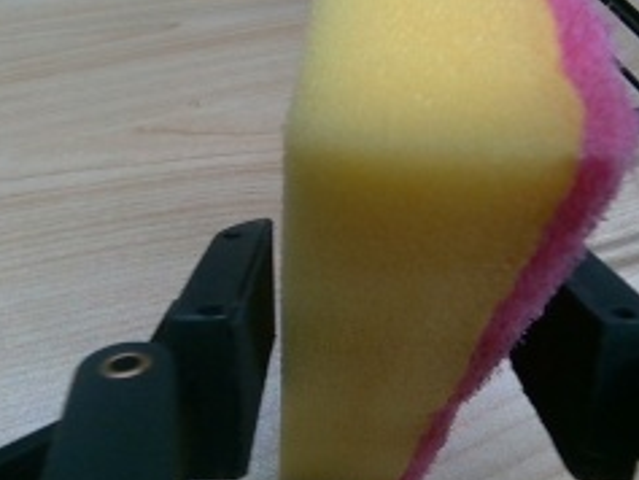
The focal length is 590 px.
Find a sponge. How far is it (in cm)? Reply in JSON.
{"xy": [465, 128], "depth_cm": 5.0}
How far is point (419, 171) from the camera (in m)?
0.052
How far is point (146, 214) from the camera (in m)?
0.177
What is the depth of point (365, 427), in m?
0.100
